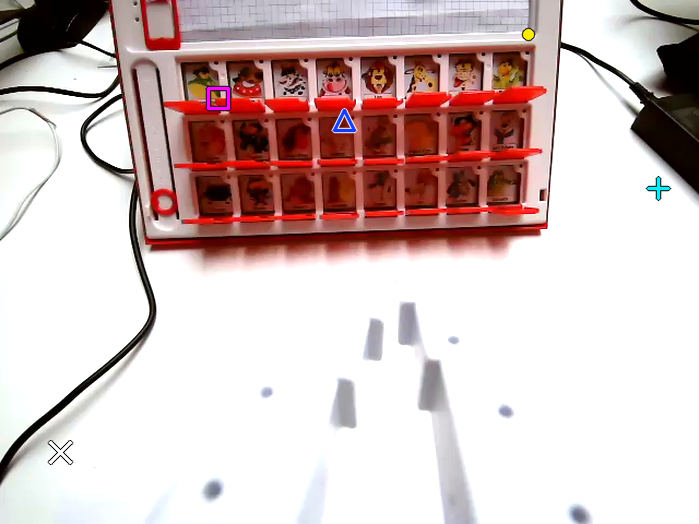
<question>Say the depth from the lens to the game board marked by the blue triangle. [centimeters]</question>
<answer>27.5cm</answer>
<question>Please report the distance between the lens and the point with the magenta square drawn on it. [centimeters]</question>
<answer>24.7cm</answer>
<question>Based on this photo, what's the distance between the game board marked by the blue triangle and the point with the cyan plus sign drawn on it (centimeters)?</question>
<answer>27.3cm</answer>
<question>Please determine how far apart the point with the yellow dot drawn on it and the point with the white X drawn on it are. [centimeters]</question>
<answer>39.5cm</answer>
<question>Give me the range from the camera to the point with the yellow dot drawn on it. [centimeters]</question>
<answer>26.5cm</answer>
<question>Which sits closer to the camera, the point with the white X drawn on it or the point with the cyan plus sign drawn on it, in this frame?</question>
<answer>the point with the white X drawn on it</answer>
